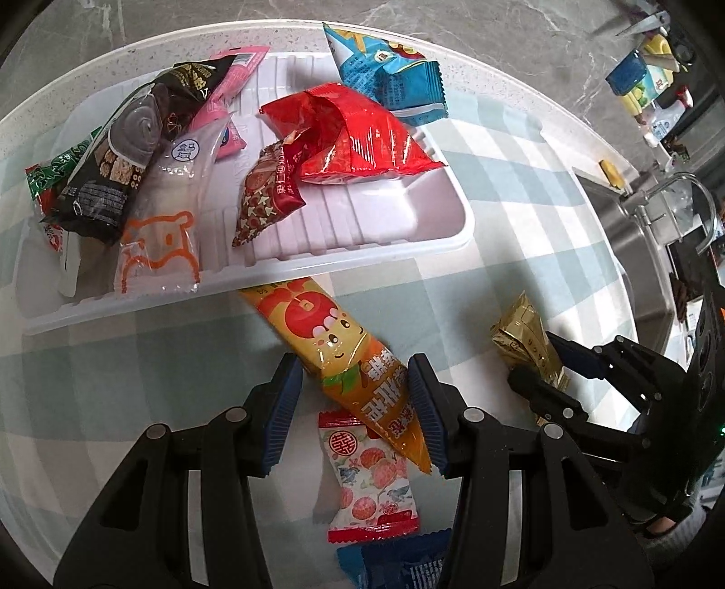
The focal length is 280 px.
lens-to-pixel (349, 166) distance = 131 mm
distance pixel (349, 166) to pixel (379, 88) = 84 mm
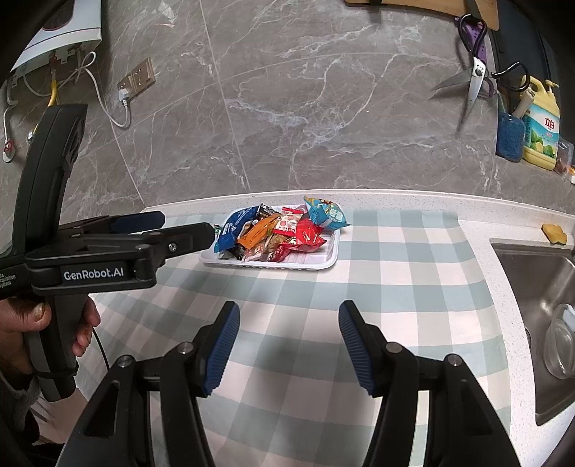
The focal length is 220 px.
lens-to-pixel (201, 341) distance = 82 mm
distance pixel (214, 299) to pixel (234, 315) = 284 mm
